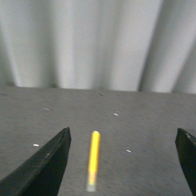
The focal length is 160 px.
**Question:** The yellow pen at (x=94, y=165): lateral and vertical shift needed to align the TCP? No need to be exact.
**Answer:** 4 centimetres left, 21 centimetres down

**Question:** How far ahead along the tool axis is the yellow pen at (x=94, y=165) from the TCP? No need to be exact.
**Answer:** 14 centimetres

